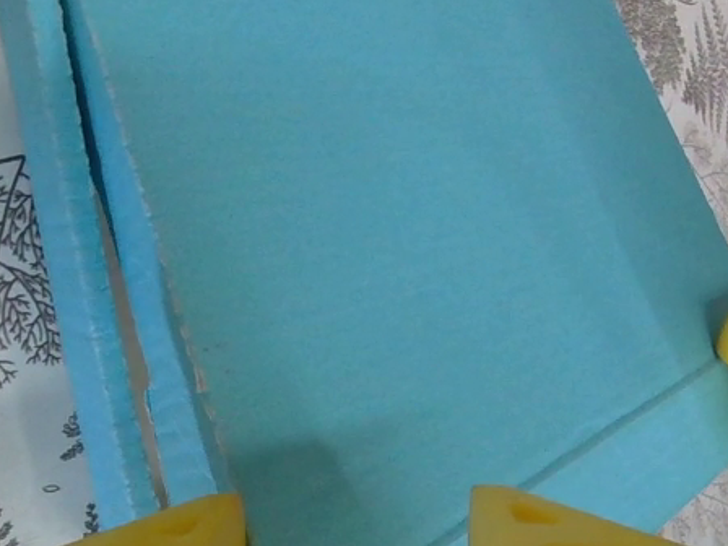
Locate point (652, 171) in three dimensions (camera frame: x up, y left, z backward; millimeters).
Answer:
(32, -90, -201)

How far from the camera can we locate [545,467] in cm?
13.4

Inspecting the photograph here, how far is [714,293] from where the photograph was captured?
0.201 metres

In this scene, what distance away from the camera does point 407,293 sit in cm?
12.6

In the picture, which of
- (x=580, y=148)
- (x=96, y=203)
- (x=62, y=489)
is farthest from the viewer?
(x=580, y=148)

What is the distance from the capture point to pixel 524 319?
0.145m

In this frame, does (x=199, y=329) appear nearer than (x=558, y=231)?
Yes

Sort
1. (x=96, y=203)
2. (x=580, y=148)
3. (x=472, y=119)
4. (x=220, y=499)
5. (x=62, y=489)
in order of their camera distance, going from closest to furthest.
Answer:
(x=220, y=499)
(x=96, y=203)
(x=62, y=489)
(x=472, y=119)
(x=580, y=148)

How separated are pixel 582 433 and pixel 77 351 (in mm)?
110

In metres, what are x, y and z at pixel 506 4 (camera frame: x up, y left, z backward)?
(0.075, -0.040, -0.179)

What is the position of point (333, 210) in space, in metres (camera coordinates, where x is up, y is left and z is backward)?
(0.012, 0.006, -0.120)

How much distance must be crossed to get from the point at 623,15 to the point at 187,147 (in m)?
0.288

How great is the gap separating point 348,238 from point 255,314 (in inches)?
1.02

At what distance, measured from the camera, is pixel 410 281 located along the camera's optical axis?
127mm

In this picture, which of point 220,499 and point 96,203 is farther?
point 96,203

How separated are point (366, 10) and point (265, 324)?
0.078m

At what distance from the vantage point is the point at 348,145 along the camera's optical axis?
126 millimetres

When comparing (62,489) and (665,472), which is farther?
(665,472)

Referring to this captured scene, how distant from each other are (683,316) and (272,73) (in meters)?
0.139

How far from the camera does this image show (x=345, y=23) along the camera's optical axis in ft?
0.445

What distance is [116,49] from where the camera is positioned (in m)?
0.103

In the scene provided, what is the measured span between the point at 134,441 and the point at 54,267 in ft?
0.117

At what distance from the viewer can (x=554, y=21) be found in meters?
0.192
